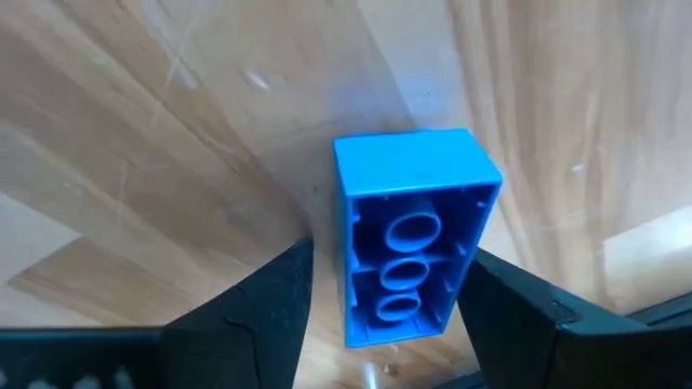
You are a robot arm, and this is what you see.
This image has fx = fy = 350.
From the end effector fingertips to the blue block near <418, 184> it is 48mm.
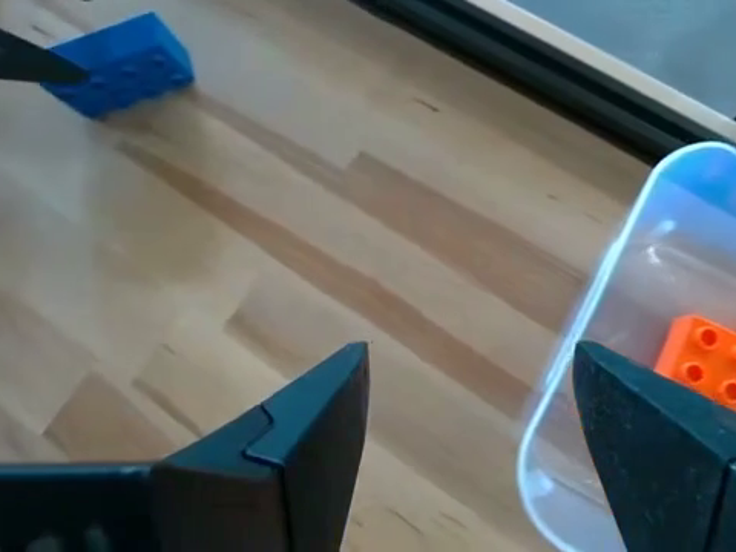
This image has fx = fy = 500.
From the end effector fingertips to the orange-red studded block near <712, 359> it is 144mm.
